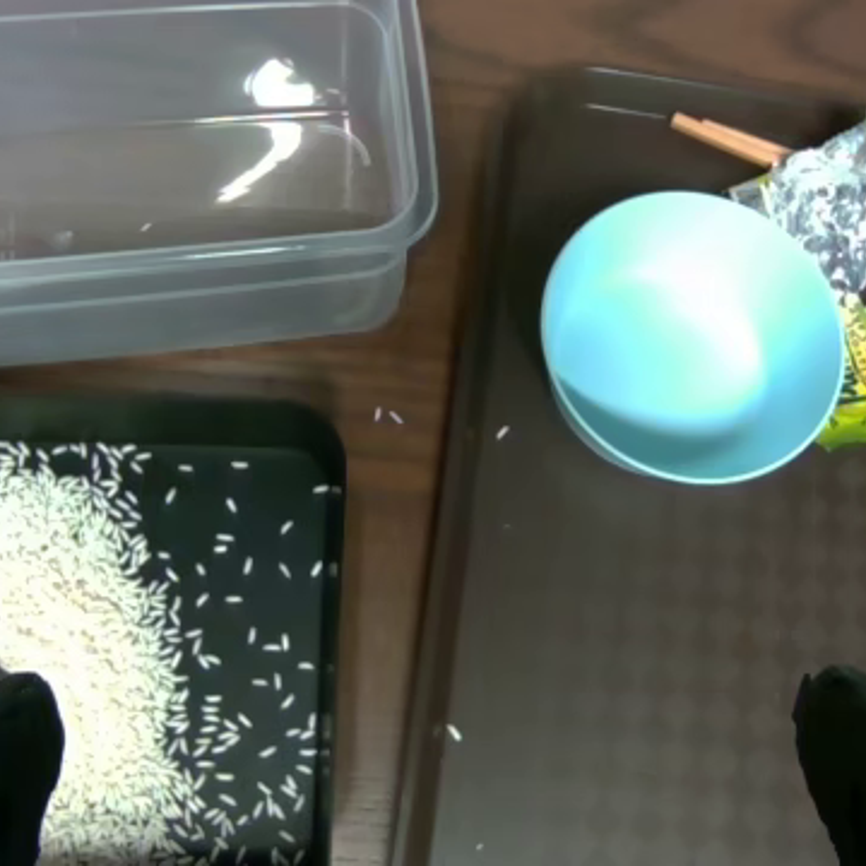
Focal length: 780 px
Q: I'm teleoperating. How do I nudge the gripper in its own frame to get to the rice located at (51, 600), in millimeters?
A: The gripper should go 151 millimeters left, 124 millimeters down and 178 millimeters forward.
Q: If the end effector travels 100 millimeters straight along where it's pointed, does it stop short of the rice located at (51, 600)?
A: yes
